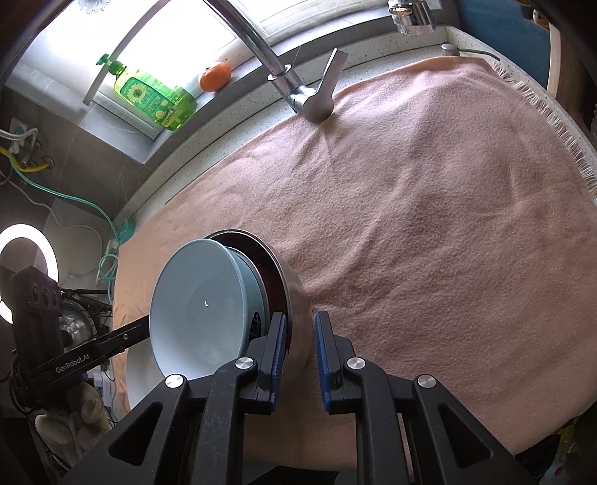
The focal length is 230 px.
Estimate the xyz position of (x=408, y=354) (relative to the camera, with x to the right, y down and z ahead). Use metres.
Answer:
(0.080, 0.070, 0.148)

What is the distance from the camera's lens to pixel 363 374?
0.07m

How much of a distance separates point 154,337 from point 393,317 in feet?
0.60

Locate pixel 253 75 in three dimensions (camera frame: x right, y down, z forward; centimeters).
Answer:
(-9.1, -35.7, 33.5)

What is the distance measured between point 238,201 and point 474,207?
263 millimetres

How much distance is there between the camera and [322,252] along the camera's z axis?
0.20 m

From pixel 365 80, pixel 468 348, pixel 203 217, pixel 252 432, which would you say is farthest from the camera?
pixel 203 217

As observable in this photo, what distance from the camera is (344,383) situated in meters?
0.07

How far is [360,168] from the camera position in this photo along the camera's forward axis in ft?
0.68

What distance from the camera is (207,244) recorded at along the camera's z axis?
0.487 feet

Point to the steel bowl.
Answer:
[295,295]

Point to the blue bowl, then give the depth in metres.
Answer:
(202,306), 0.152 metres

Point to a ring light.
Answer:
[26,261]

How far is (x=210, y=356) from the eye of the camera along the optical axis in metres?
0.14

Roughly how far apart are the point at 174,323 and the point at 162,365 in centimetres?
3.4

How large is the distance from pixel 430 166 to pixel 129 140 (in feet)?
2.24

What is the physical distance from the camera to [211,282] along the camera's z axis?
0.15m

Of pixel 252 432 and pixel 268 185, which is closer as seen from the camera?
pixel 252 432

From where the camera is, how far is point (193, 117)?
15.73 inches

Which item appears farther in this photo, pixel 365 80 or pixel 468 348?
pixel 365 80

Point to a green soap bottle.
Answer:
(155, 99)
